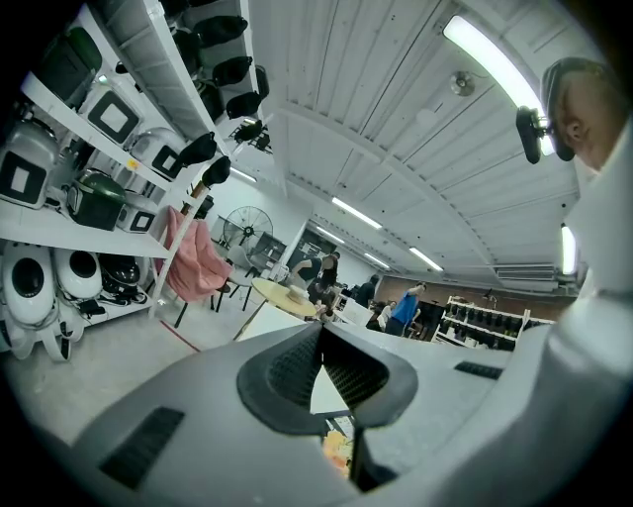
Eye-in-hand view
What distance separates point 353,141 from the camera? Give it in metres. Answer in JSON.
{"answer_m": 1.72}
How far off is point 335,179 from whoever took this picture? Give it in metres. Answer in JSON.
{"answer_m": 3.06}
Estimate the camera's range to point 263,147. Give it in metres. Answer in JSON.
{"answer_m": 3.67}
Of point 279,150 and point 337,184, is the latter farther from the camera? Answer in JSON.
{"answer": true}
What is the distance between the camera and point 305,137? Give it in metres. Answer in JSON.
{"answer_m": 2.25}
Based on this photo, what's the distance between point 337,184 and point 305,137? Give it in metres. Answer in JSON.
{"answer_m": 1.26}
